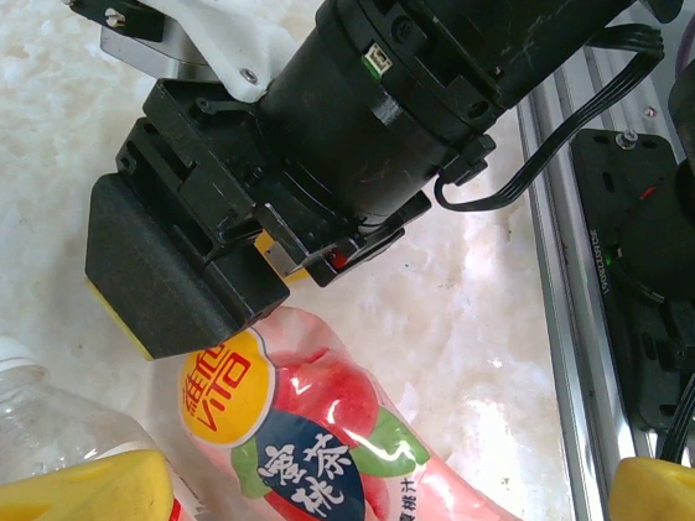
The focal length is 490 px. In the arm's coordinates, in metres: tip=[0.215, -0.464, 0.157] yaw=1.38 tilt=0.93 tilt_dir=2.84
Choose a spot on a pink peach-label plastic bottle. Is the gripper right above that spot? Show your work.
Pink peach-label plastic bottle: pixel (310, 458)
Where the gripper would land: (359, 506)
Gap right in the image ≈ -0.017 m
Gap up in the image ≈ 0.015 m
Image right, in the arm's axes = (cos(yaw), sin(yaw)) = (cos(1.38), sin(1.38)) = (0.190, 0.982)
Image up, in the arm's axes = (-sin(yaw), cos(yaw)) = (-0.982, 0.190)
Move = gap right × image right + gap up × image up = -0.017 × (0.190, 0.982) + 0.015 × (-0.982, 0.190) = (-0.018, -0.014) m
Goal = tip + move = (0.215, -0.464) + (-0.018, -0.014) = (0.197, -0.478) m
Distance to move = √((-0.018)² + (-0.014)²) = 0.023 m
Lined up (within 0.02 m)? 0.023 ≥ 0.02, so no
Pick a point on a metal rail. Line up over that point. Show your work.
Metal rail: pixel (558, 310)
Where the gripper would land: (359, 506)
Gap right in the image ≈ 0.114 m
Gap up in the image ≈ 0.109 m
Image right, in the arm's axes = (cos(yaw), sin(yaw)) = (cos(1.38), sin(1.38)) = (0.190, 0.982)
Image up, in the arm's axes = (-sin(yaw), cos(yaw)) = (-0.982, 0.190)
Move = gap right × image right + gap up × image up = 0.114 × (0.190, 0.982) + 0.109 × (-0.982, 0.190) = (-0.085, 0.133) m
Goal = tip + move = (0.215, -0.464) + (-0.085, 0.133) = (0.130, -0.331) m
Distance to move = √((-0.085)² + 0.133²) = 0.158 m
Lined up before the move (within 0.02 m)? 0.158 ≥ 0.02, so no
